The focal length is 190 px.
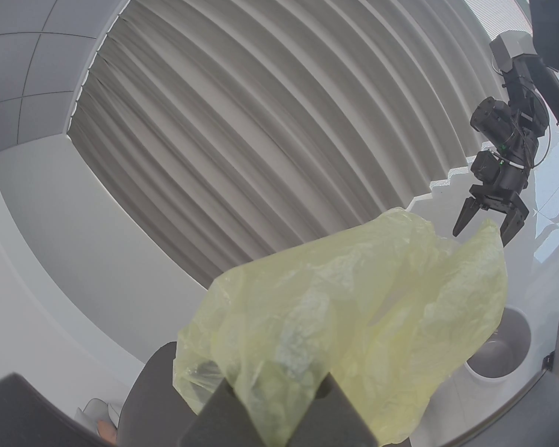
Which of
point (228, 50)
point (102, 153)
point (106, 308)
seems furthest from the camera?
point (102, 153)

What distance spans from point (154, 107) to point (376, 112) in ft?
5.359

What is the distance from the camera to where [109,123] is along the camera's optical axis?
125.9 centimetres

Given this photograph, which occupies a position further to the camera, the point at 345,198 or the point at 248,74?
the point at 345,198

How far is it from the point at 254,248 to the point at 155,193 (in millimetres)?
1060

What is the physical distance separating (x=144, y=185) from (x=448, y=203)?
96.16 inches

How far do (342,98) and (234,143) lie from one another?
2.647 feet

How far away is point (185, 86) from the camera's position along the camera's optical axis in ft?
3.617

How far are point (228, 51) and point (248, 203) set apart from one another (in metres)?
1.135

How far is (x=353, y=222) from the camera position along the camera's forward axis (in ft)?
4.776

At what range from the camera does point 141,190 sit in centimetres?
154.5

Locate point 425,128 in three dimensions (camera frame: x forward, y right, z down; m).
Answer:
(1.036, 0.997, -0.648)

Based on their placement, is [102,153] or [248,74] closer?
[248,74]

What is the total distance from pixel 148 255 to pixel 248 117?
63.94 inches

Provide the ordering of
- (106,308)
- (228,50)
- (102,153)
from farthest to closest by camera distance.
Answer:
(102,153) → (106,308) → (228,50)

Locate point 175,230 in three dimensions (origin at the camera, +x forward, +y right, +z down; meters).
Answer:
(1.734, -1.025, 0.066)

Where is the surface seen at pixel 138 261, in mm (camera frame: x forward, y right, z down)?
(1579, -1368, 373)

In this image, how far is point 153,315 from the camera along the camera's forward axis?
1.409 meters

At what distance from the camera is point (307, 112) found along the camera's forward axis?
1.109 m

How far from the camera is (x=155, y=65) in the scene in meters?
1.022

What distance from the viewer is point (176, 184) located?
1.501 meters

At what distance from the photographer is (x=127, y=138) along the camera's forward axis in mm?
1329
